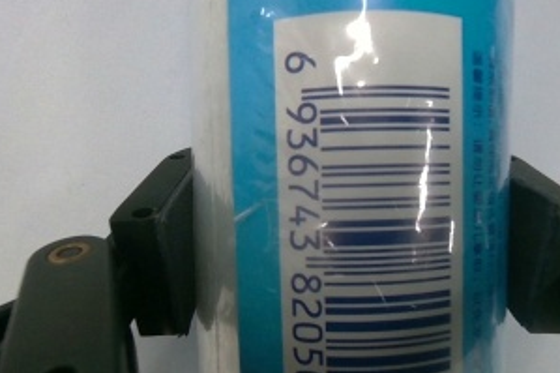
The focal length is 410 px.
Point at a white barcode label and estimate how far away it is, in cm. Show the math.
Position in the image: (368, 66)
Opposite edges: (280, 223), (461, 223)
Span in the image = 461 - 280 = 181 px
True span ≈ 3.1 cm
Depth = focal length * true span / span in the image = 410 * 3.1 / 181 = 7.0 cm
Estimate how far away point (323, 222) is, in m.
0.066
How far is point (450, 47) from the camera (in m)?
0.067
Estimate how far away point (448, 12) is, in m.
0.066
